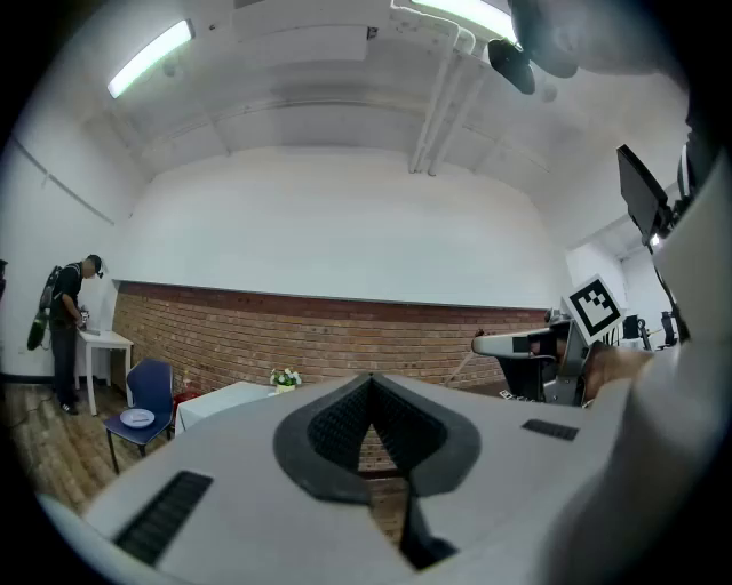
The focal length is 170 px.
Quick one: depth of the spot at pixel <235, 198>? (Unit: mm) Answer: Its depth is about 1221 mm.
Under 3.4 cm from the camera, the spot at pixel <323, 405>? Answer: No
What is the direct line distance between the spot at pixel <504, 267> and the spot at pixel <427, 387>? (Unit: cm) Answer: approx 181.3 cm
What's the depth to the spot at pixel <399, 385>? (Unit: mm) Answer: 89 mm, roughly.
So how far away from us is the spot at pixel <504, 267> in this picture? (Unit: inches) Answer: It's roughly 53.5 in from the lens.
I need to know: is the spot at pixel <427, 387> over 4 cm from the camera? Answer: Yes
